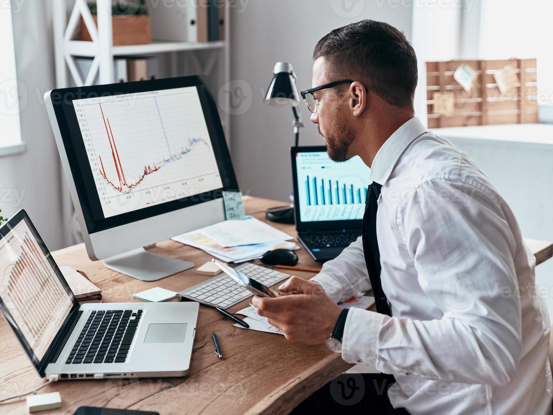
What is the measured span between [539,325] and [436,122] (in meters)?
1.59

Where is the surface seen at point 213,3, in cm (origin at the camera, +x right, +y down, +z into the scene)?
(-31, -100, 284)

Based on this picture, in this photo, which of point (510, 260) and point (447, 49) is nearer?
point (510, 260)

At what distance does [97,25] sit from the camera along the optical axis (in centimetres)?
237

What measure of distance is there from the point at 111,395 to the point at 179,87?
89cm

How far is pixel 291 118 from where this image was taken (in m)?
2.97

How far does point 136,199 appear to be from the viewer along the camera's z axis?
1419 mm

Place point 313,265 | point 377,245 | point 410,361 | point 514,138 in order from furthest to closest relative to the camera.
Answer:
1. point 514,138
2. point 313,265
3. point 377,245
4. point 410,361

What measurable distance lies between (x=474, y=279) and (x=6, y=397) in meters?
0.77

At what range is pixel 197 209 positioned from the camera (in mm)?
1570

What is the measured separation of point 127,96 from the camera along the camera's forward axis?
4.71 feet

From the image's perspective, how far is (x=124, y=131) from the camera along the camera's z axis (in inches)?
55.6

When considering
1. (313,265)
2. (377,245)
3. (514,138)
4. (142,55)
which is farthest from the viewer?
(142,55)

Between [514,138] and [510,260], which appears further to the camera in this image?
[514,138]

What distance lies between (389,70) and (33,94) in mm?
1804

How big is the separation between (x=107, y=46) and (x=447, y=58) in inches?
58.5

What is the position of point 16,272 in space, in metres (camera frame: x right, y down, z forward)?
(-0.45, 0.11, 0.99)

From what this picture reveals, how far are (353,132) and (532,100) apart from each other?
1688 mm

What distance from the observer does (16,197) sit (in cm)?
246

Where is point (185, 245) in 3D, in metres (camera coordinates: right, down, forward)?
(-0.27, 0.11, 1.70)

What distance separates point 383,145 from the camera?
3.92 ft

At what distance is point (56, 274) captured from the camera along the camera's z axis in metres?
1.15

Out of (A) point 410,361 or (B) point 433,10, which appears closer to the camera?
(A) point 410,361
